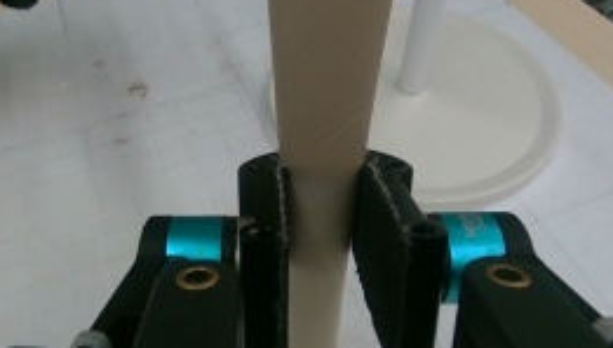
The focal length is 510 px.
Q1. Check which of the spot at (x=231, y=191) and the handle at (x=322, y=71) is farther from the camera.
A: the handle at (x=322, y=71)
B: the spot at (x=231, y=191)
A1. B

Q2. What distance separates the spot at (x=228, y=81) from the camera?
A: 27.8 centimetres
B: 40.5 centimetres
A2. B

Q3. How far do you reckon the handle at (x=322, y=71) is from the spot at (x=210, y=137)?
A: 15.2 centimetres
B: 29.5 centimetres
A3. B

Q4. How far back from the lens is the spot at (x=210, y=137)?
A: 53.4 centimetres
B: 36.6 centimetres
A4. B

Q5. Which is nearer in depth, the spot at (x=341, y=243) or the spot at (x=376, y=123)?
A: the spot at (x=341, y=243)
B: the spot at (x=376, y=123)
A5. A

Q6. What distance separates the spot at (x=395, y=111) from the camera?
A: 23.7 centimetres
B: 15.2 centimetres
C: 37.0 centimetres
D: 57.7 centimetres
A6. C

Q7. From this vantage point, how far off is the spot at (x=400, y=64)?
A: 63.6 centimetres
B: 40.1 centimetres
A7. B

